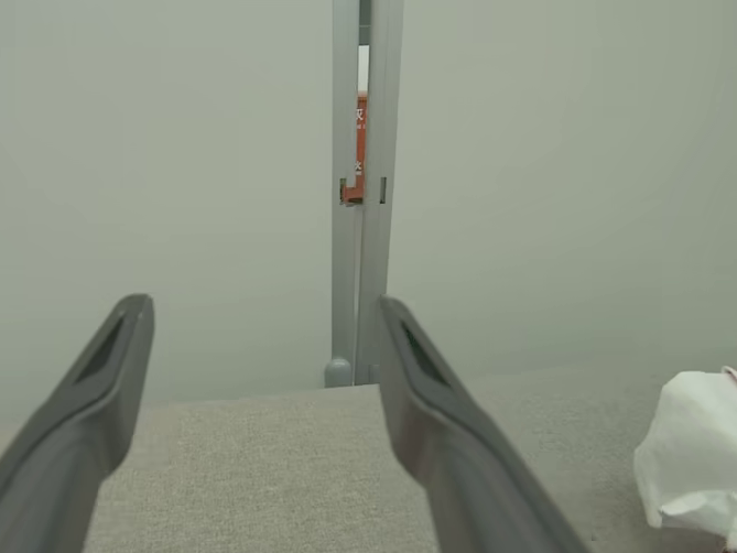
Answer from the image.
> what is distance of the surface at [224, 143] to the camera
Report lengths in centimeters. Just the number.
62.9
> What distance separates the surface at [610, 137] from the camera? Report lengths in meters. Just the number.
0.780
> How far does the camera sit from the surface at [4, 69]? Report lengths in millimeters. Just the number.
524
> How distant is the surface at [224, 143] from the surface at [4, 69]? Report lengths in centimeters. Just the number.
26.1
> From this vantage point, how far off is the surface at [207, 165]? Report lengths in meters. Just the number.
0.631
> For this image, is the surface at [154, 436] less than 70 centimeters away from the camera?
Yes
